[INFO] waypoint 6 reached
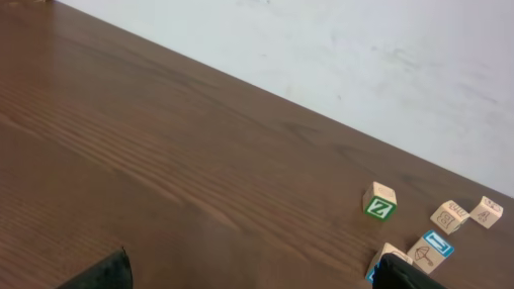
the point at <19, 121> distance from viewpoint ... 34 cm.
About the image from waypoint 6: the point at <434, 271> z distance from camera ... 36 cm.
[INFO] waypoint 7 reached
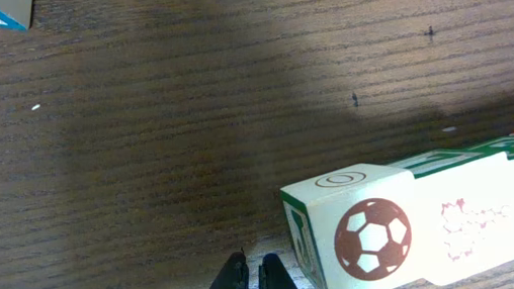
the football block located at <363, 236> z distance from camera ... 8 cm.
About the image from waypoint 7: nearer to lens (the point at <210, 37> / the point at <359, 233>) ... The point at <359, 233>.
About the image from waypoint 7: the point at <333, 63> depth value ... 11 cm.
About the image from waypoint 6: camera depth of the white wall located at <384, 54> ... 54 cm.
